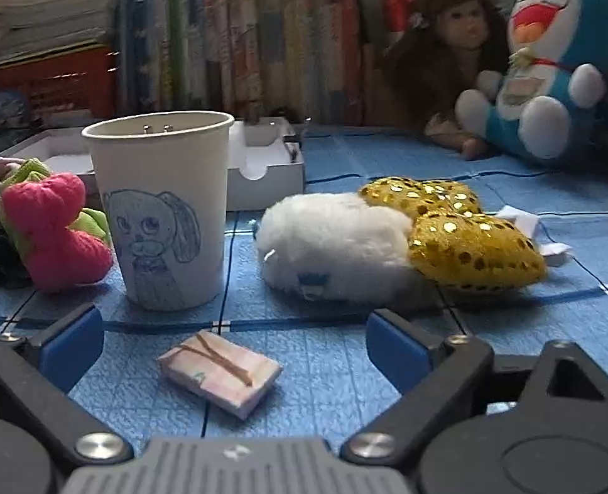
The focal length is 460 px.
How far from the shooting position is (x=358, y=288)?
0.220 metres

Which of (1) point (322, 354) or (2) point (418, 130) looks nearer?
(1) point (322, 354)

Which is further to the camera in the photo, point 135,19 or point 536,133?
point 135,19

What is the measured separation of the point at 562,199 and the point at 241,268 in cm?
28.6

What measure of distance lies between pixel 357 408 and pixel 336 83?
0.598 m

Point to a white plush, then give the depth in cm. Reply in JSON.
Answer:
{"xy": [332, 245], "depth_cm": 21.9}

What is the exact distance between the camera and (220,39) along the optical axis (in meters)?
0.640

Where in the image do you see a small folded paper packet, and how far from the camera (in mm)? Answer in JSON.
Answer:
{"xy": [221, 371], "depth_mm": 169}

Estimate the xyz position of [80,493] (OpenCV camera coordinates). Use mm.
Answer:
(-25, 31, 46)

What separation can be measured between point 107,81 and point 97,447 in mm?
662

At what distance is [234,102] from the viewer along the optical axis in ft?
2.239

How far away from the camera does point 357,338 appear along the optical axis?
0.209 meters

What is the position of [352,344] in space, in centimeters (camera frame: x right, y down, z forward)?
(2.2, 4.3, 20.4)

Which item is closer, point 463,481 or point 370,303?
point 463,481

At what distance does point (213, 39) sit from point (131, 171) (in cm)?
52.4

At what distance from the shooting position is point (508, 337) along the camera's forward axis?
20.3cm

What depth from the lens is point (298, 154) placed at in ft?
1.304

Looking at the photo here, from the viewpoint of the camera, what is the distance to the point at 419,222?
0.231m

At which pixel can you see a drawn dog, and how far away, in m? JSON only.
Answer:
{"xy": [164, 207], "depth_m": 0.205}

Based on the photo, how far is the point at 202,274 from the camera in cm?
23.0

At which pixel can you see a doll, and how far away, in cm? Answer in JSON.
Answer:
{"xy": [458, 44], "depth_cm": 54.7}
